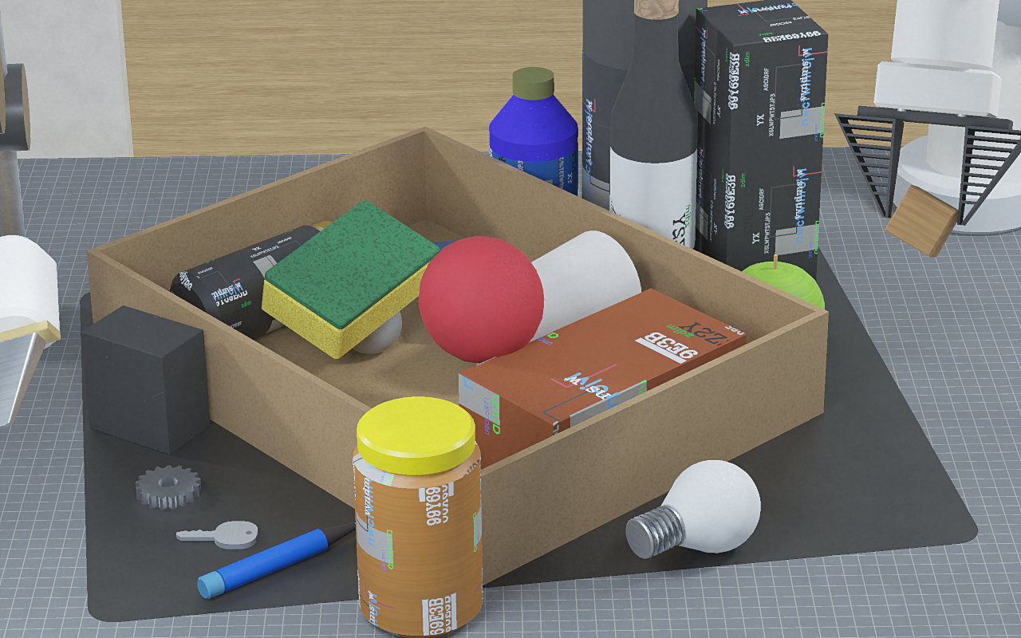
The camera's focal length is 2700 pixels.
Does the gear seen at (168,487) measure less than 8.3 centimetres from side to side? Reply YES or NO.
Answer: YES.
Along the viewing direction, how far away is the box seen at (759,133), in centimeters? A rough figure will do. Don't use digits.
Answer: One hundred eighty-four centimetres.
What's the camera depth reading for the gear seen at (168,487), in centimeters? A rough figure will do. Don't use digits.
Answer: One hundred sixty-eight centimetres.
